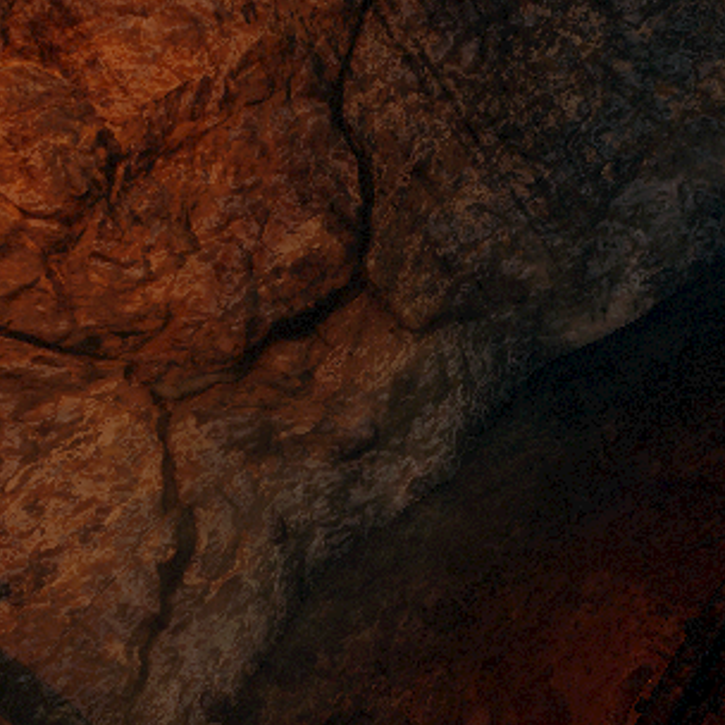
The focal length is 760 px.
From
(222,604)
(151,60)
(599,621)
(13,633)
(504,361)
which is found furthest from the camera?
(504,361)

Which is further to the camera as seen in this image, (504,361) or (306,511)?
(504,361)

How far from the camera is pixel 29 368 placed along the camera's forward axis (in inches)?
132

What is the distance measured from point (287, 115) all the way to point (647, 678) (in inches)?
104

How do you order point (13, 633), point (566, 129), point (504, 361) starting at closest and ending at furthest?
point (13, 633), point (566, 129), point (504, 361)

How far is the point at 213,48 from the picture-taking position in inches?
125

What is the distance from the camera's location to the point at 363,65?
367cm

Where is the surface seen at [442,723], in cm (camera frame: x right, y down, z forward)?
(33, 141, 303)

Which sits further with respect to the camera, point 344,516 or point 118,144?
point 344,516

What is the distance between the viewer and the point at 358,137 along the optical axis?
368 cm

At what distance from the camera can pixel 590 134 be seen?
423cm

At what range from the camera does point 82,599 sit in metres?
3.58

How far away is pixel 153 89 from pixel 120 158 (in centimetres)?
31

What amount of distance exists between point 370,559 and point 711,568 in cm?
199

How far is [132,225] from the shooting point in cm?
316

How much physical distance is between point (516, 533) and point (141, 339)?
194 cm

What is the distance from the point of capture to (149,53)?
309 cm

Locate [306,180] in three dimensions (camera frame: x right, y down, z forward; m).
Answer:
(-0.24, -0.85, 3.51)

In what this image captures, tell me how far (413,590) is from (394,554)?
346 millimetres

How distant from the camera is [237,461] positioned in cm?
397

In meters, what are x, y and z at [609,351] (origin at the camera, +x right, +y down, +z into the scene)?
(1.46, -0.07, 4.38)

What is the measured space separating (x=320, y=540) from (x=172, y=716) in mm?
1100
